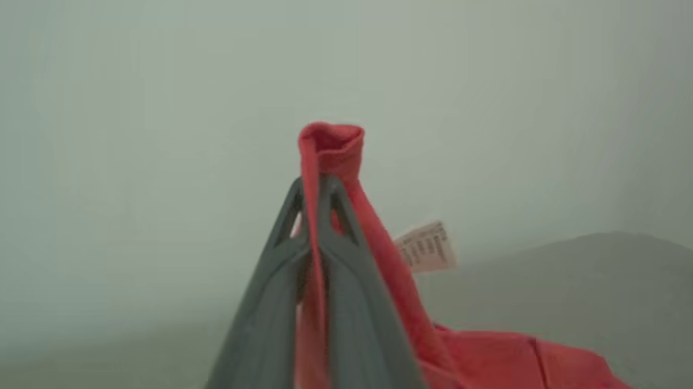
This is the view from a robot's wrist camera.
Between the surface at 639,146 and the surface at 662,309, the distance is 48.0 cm.
Comparing how far the surface at 160,321 and the surface at 639,146 are from the camera, the nearer is the surface at 160,321.
Of the surface at 37,342 and the surface at 143,372, the more remote from the camera is the surface at 37,342.
The surface at 395,10 sits 50.1 cm from the camera.
The camera is separated from the surface at 662,309 by 40.6 cm.
The camera depth at the surface at 344,260 is 7.6 cm.
distance from the surface at 344,260 to the surface at 143,372 is roughly 32.7 cm
